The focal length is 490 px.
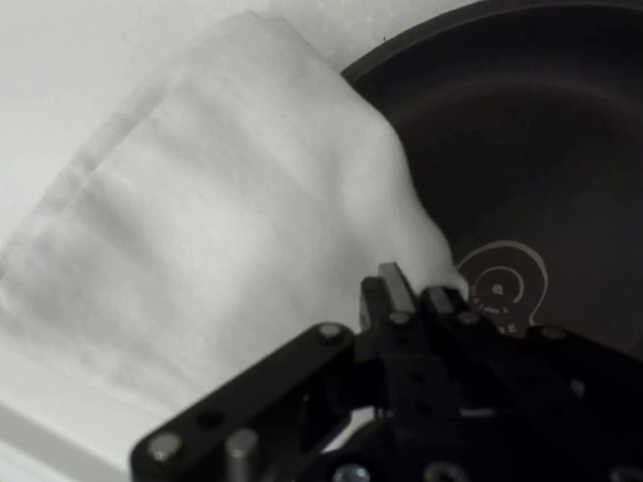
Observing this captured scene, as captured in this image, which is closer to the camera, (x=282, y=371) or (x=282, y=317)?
(x=282, y=371)

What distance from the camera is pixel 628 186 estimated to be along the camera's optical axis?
10.63 inches

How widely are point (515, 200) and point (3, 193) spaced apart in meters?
0.299

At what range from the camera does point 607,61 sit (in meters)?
0.244

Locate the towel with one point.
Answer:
(205, 228)

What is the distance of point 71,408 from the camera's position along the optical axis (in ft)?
1.095

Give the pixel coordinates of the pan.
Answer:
(593, 200)

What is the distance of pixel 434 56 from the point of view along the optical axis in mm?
233

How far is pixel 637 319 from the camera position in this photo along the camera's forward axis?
290 mm

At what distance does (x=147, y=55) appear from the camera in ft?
0.875

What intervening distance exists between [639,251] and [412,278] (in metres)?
0.184

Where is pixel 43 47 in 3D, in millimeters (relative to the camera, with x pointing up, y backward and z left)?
(107, -268, 153)

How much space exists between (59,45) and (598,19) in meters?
0.272

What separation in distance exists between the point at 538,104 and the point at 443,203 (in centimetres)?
7.0

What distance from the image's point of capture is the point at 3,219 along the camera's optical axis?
11.71 inches

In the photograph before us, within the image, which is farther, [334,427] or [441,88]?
[441,88]

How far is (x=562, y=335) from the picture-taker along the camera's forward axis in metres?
0.122

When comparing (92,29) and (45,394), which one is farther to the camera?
(45,394)

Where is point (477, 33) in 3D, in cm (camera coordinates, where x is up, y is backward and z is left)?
(9.6, -22.8, -7.2)
